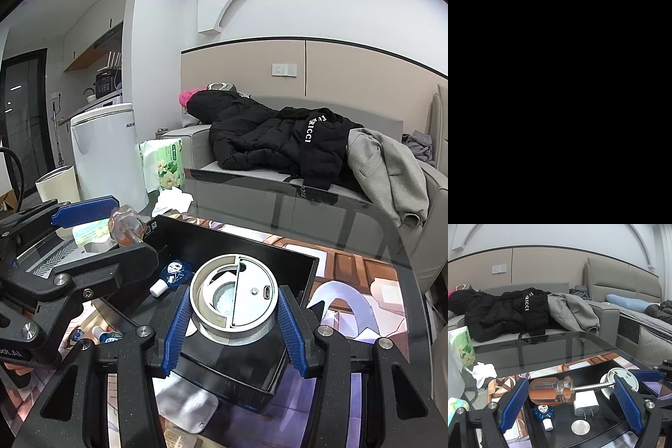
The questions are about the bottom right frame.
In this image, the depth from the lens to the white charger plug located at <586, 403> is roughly 18 cm.
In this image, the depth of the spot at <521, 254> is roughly 119 cm.
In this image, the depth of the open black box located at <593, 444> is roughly 10 cm.
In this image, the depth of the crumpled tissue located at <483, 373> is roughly 28 cm.
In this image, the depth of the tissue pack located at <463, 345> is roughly 30 cm.
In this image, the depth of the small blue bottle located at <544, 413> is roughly 18 cm.
